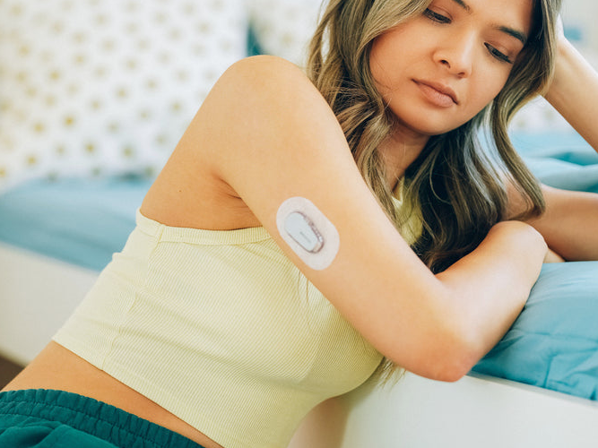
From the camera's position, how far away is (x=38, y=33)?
2.23m

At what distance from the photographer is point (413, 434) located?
1.09 meters

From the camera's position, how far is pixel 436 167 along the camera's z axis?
1.17 meters

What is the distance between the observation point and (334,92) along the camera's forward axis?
3.41 feet

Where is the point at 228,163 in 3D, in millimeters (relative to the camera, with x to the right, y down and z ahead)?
(-69, -59, 962)

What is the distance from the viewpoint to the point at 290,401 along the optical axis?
1074mm

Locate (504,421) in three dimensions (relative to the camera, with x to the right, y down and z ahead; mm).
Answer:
(200, 194, 987)

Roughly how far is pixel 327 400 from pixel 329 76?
409 mm

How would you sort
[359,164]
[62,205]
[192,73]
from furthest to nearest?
[192,73], [62,205], [359,164]

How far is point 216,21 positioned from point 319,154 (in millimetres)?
1488

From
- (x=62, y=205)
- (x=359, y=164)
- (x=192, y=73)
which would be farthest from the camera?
(x=192, y=73)

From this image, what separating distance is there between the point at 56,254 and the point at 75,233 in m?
0.09

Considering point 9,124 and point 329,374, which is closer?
point 329,374

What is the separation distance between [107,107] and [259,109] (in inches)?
51.1

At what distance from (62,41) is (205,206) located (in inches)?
52.7

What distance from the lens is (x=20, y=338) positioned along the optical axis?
6.52 ft

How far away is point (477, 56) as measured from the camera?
3.36 feet

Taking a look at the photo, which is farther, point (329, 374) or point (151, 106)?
point (151, 106)

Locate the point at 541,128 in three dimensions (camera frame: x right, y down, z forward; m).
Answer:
(0.55, -0.22, 2.32)

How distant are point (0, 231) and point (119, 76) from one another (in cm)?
44

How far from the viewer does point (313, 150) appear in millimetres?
916

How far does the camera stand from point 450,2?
3.36ft

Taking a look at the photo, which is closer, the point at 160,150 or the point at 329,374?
the point at 329,374
